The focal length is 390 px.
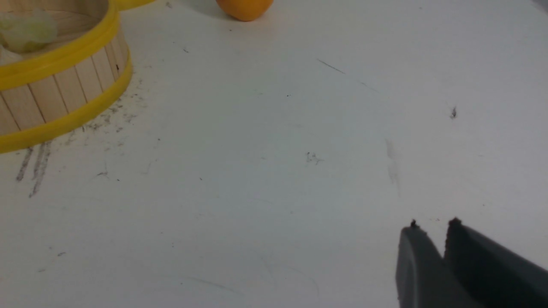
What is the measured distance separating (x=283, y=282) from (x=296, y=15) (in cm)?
39.6

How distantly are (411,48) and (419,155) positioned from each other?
0.194 meters

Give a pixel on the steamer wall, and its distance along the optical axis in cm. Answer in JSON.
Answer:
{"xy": [55, 85], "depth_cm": 30.8}

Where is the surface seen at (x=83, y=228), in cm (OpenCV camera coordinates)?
(-13.3, 4.5, 26.2)

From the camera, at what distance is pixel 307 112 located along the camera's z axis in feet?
1.194

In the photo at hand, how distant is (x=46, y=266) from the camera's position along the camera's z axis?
9.44 inches

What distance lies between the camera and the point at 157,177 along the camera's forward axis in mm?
297

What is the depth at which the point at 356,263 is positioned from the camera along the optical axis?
0.247 metres

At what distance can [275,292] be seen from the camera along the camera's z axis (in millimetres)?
231

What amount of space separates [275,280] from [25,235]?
0.549ft

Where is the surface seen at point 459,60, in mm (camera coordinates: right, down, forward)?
(201, -115, 443)

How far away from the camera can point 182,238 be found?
25.8 cm

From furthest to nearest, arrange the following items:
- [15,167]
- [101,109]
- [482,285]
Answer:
1. [101,109]
2. [15,167]
3. [482,285]

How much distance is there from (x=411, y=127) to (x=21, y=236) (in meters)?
0.313

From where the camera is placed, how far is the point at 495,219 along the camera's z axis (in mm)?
277

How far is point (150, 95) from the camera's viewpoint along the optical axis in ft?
1.240

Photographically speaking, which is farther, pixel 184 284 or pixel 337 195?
pixel 337 195

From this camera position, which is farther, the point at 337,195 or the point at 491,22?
the point at 491,22
